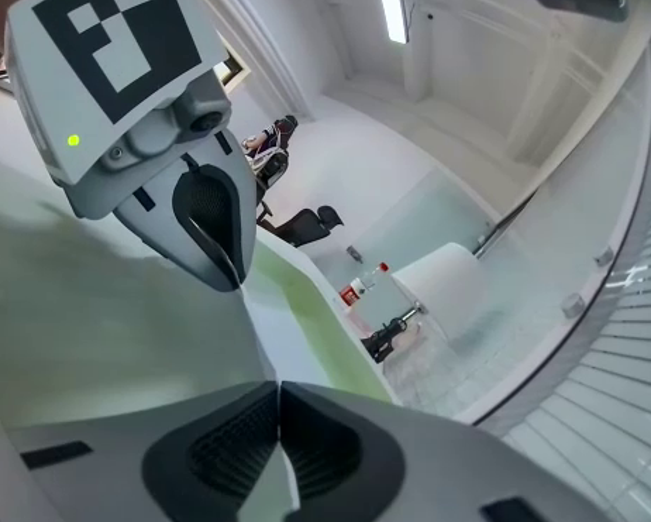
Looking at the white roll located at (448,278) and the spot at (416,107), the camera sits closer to the white roll located at (448,278).
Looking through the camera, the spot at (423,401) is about thirty-six centimetres away.
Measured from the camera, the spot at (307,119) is two hundred sixty centimetres away.
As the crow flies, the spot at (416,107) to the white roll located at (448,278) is two hundred sixty-eight centimetres.
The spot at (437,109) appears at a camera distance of two hundred twenty centimetres.
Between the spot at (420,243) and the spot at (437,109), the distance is one hundred seventy centimetres.
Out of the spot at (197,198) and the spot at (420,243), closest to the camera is the spot at (197,198).
